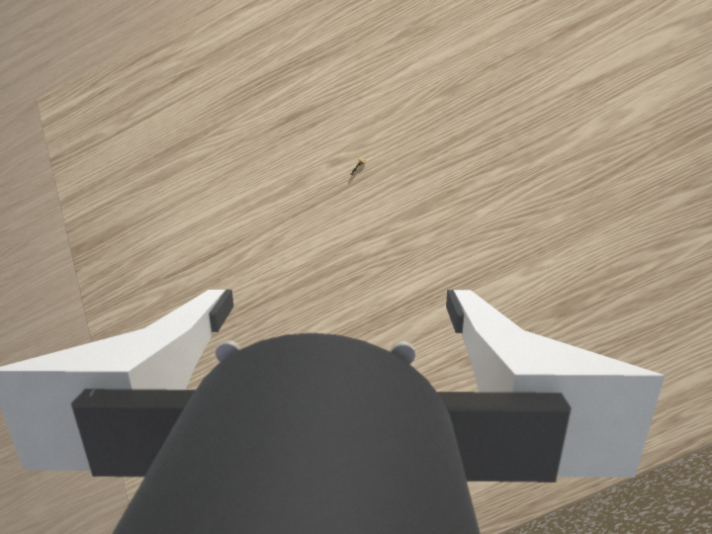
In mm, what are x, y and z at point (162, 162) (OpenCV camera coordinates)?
(-191, -103, 435)

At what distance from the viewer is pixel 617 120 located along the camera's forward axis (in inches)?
13.96

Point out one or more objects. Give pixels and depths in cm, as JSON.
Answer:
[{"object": "bolt", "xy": [360, 162], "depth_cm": 38.6}]

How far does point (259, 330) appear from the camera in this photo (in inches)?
14.61

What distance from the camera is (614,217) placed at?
33.6 cm

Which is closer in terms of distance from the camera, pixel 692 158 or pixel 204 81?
pixel 692 158

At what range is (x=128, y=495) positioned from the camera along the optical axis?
0.36m

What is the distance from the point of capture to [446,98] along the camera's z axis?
1.279 ft

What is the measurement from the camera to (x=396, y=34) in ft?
1.37

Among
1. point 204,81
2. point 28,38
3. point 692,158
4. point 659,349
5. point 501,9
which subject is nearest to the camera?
point 659,349

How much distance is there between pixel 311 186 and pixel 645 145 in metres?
0.27

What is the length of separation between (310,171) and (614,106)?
259mm

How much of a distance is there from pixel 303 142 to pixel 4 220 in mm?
1774

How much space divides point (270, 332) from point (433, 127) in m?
0.23

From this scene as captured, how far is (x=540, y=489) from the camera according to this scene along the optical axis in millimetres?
302

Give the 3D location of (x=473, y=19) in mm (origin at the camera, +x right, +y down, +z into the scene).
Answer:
(108, -227, 404)

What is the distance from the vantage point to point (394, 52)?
41.3 cm

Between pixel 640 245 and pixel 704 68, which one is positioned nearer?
pixel 640 245
